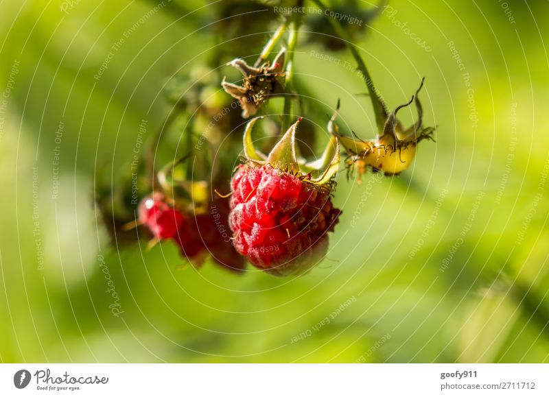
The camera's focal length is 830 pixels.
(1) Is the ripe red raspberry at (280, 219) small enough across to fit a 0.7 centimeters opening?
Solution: No.
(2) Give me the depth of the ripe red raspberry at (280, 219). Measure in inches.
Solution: 4.8 inches.
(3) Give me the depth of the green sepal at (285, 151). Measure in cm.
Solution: 12.4 centimeters.
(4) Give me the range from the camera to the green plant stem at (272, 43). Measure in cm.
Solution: 12.4 centimeters.
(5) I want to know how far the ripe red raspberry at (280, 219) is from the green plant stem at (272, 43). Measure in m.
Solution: 0.026 meters.
